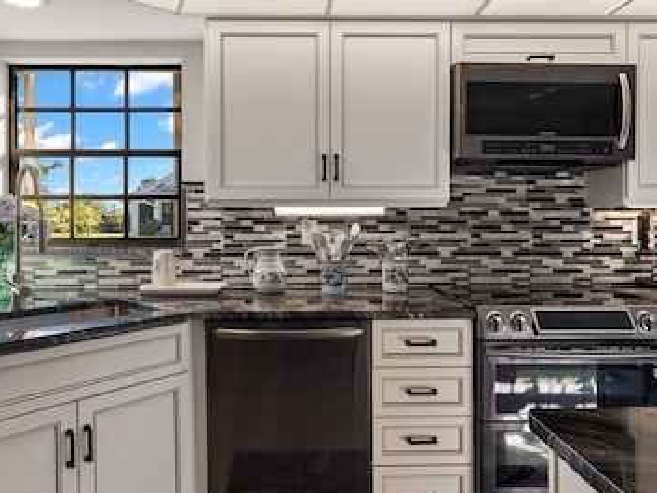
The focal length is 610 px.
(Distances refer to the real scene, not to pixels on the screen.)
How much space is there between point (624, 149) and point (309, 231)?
1412 mm

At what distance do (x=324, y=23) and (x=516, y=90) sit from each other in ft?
2.83

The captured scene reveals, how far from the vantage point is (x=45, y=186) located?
10.0ft

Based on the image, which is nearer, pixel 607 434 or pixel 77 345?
pixel 607 434

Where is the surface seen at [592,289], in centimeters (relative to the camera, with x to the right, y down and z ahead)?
(126, 20, 298)

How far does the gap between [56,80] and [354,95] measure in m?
1.61

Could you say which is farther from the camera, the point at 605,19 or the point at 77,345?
the point at 605,19

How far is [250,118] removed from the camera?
2582 mm

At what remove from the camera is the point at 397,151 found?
2.64m

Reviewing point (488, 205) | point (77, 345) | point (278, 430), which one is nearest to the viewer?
point (77, 345)

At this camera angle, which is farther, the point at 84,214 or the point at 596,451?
the point at 84,214

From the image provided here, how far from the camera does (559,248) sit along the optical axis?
307cm

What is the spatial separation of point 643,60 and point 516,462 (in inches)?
70.2

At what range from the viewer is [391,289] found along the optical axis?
273 cm

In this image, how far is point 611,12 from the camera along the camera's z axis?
2623mm

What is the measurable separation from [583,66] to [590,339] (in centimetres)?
114

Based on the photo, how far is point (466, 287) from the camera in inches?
119

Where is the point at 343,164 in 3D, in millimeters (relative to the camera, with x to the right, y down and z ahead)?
(61, -358, 2622)

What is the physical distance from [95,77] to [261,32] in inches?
41.6

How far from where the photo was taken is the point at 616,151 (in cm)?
260

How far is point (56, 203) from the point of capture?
3.06 m

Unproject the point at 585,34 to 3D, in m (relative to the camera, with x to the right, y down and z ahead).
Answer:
(1.12, -0.93, 2.66)

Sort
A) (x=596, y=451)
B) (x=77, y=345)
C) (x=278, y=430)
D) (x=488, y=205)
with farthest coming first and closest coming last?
(x=488, y=205) → (x=278, y=430) → (x=77, y=345) → (x=596, y=451)
